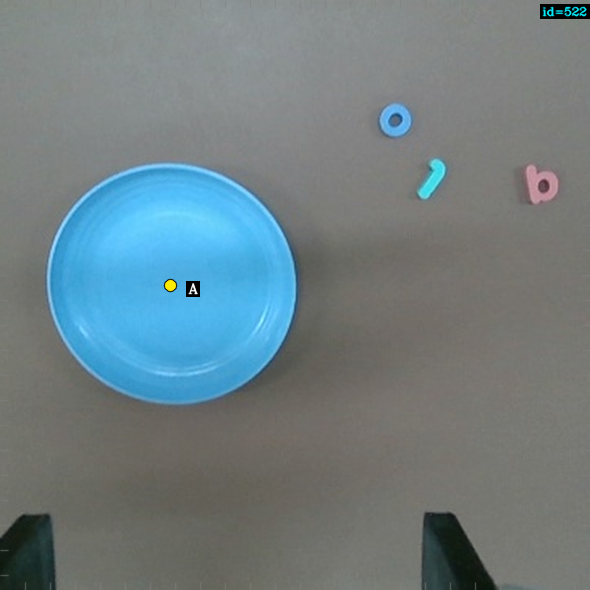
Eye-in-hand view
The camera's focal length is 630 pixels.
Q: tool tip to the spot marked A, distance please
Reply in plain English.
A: Distance from the fingertips to the spot marked A: 14.6 inches.
